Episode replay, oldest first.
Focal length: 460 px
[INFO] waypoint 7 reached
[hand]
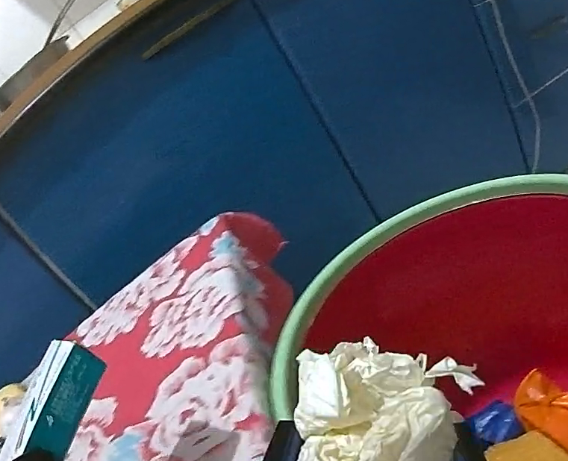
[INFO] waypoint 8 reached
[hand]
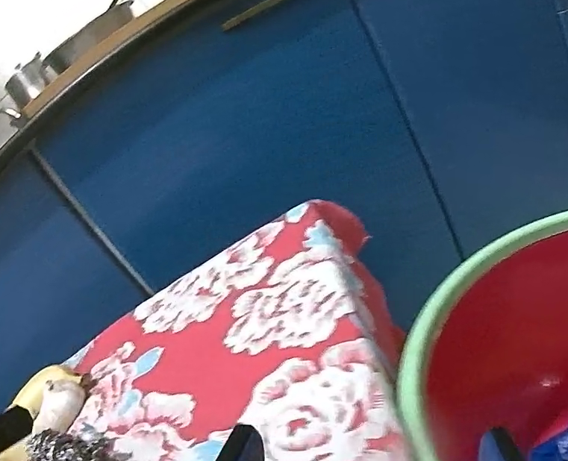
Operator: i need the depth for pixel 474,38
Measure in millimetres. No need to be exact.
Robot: 651 millimetres
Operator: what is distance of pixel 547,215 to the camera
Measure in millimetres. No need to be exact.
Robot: 820 millimetres
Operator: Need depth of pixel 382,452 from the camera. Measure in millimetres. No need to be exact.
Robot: 189 millimetres
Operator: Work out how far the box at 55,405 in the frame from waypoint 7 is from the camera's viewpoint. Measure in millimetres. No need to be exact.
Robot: 161 millimetres
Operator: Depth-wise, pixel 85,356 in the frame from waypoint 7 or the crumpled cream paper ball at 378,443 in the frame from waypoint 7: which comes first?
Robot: the crumpled cream paper ball at 378,443 in the frame from waypoint 7
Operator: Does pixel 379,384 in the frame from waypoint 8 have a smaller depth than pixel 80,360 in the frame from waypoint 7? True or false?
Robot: false
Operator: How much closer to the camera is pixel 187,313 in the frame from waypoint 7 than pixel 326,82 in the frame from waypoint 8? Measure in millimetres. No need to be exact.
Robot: 258 millimetres
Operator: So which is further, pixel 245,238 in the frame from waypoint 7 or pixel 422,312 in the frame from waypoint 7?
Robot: pixel 245,238 in the frame from waypoint 7
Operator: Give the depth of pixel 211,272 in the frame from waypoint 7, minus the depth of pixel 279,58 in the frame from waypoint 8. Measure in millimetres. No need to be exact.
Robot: -204 millimetres
